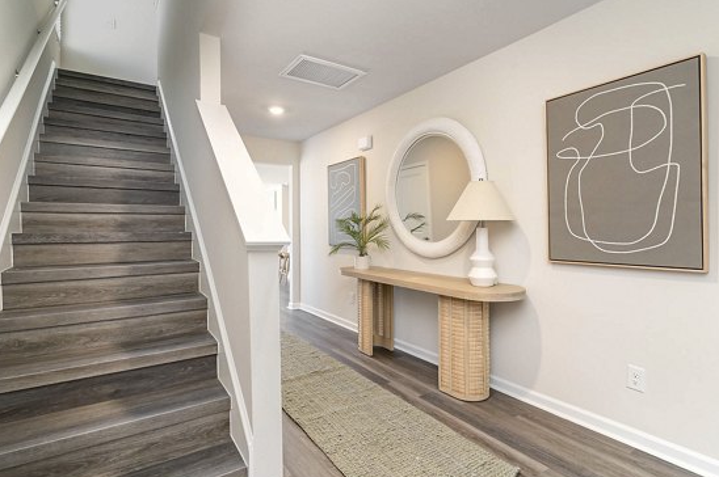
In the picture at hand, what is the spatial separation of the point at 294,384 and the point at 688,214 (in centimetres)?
258

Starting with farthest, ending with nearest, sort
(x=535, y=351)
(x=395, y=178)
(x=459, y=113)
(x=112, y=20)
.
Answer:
(x=112, y=20)
(x=395, y=178)
(x=459, y=113)
(x=535, y=351)

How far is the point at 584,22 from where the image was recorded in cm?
200

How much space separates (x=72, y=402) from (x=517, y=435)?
2.22 m

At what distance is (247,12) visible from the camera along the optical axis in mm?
2054

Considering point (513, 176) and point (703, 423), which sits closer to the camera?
point (703, 423)

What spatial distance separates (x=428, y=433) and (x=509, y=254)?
1271mm

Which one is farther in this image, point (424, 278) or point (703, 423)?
point (424, 278)

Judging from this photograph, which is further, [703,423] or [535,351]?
[535,351]

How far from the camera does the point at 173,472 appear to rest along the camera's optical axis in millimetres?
1511

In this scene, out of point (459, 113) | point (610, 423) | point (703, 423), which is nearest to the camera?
point (703, 423)

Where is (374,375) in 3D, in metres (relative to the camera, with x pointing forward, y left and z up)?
(2.86, -0.12, -1.09)

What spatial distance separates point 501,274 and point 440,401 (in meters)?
0.98

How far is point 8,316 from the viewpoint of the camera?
174 centimetres

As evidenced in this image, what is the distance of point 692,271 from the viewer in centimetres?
165

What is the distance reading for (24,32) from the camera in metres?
2.33

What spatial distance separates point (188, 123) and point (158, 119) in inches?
50.2

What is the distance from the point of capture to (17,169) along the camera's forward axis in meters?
2.19

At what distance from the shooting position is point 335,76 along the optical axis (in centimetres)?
289

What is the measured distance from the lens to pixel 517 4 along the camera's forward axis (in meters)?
1.96

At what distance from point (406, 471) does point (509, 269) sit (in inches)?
56.8

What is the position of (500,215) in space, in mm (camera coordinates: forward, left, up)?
(2326, -932, 153)

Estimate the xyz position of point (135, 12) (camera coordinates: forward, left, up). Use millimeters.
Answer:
(4596, 2869, 2912)
